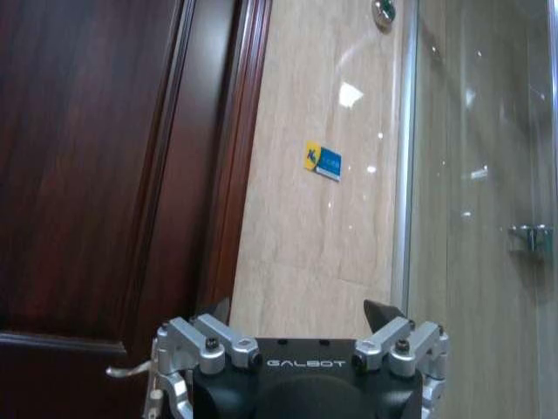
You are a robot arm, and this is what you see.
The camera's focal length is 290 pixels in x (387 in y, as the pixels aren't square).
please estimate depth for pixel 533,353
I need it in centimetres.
Maybe 116 cm.
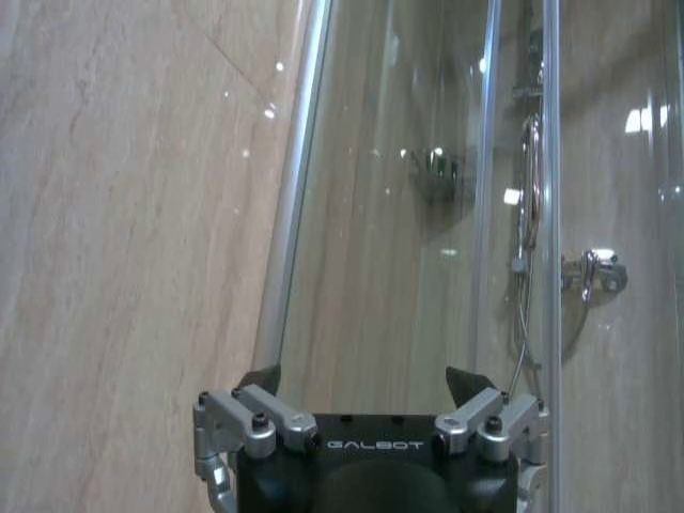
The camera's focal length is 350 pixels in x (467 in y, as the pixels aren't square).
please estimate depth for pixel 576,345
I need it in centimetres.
Maybe 112 cm.
